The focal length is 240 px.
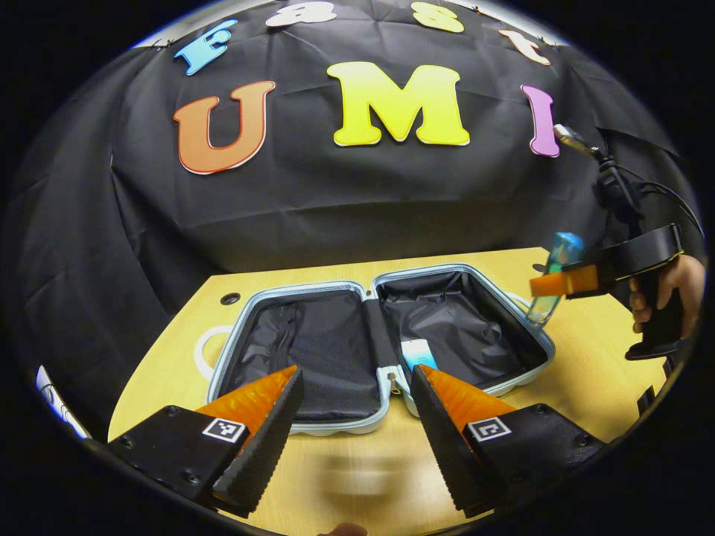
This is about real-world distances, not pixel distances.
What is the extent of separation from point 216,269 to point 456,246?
0.686m

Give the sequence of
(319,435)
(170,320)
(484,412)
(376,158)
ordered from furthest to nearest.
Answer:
1. (170,320)
2. (376,158)
3. (319,435)
4. (484,412)

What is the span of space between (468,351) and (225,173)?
66.2 cm

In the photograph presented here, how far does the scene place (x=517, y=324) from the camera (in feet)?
0.975

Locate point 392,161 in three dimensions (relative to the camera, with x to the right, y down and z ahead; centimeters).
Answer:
(8.0, -27.7, 48.9)

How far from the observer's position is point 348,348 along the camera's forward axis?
0.298 metres

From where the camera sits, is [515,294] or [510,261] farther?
[510,261]

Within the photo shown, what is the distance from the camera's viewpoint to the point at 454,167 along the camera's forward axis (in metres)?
0.498

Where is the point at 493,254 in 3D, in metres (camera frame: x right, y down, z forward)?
(0.403, -0.048, 0.619)

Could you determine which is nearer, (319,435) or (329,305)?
(319,435)

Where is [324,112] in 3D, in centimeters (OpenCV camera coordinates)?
(-7.7, -40.1, 42.5)

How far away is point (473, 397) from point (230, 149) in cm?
65.3

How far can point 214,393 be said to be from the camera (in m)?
0.190

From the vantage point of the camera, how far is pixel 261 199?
1.690 feet

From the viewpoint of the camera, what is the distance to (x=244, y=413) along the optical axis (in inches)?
3.10

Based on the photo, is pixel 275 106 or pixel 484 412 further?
pixel 275 106

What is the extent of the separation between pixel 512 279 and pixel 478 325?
23.5 cm

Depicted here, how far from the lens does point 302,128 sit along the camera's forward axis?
0.442 m

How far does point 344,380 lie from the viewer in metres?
0.247

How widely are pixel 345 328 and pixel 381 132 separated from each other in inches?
18.59

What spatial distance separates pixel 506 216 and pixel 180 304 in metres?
1.073

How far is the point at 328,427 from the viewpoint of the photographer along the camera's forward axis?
0.182 meters

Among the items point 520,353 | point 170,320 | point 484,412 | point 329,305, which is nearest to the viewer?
point 484,412
